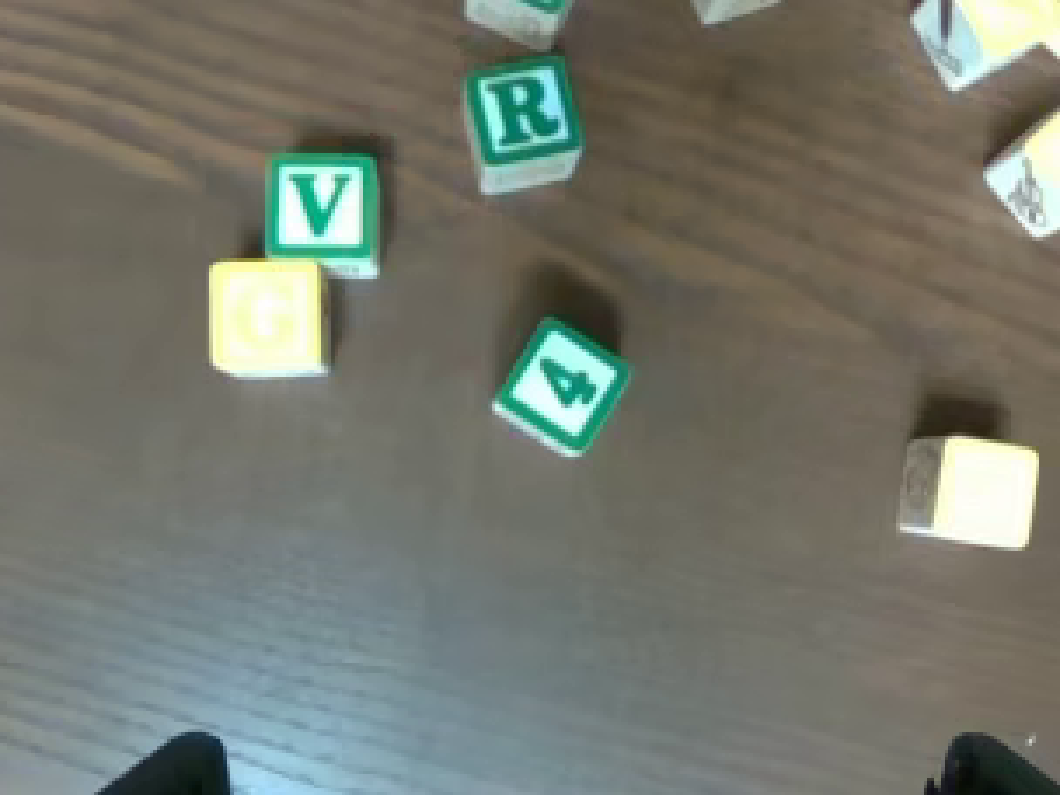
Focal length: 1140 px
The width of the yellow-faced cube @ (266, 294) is 3cm.
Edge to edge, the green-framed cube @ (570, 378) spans 3cm.
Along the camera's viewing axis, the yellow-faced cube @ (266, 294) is 32cm out.
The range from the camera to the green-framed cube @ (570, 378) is 33cm.
